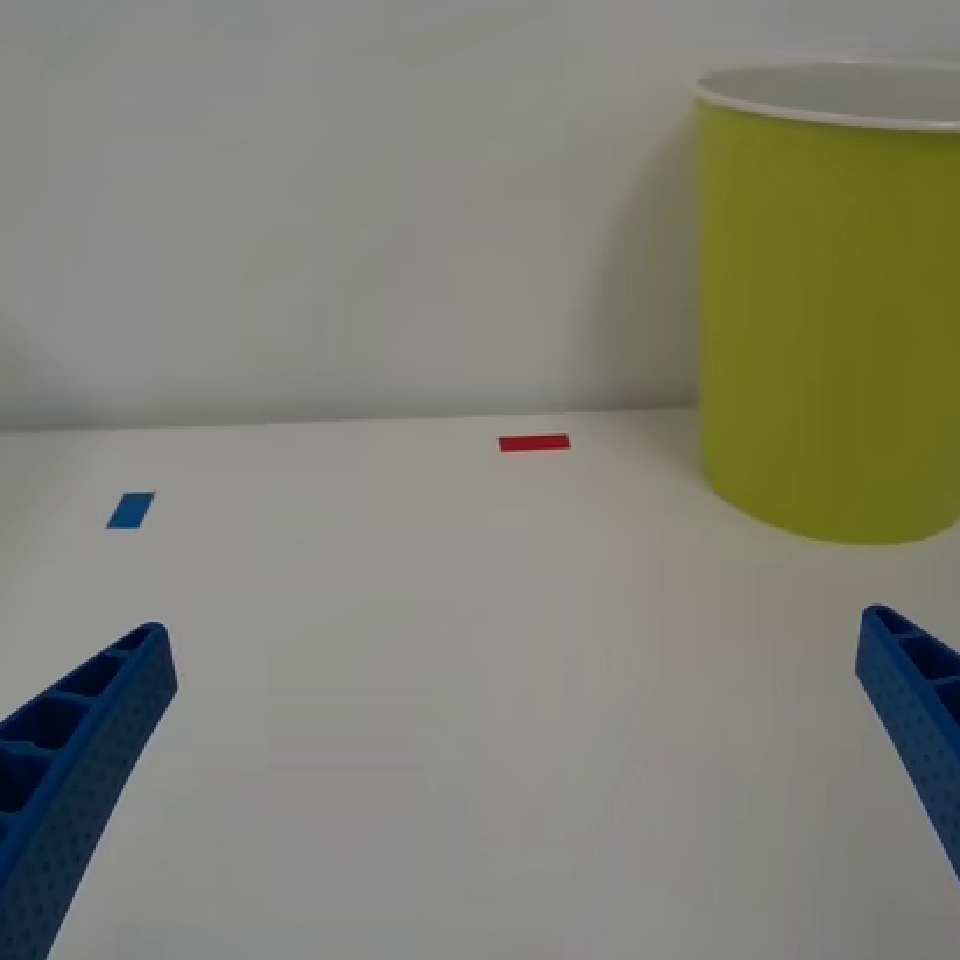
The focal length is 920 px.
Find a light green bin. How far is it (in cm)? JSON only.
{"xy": [867, 294], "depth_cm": 42.2}
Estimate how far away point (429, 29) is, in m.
0.532
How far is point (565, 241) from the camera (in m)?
0.595
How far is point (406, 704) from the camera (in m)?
0.400
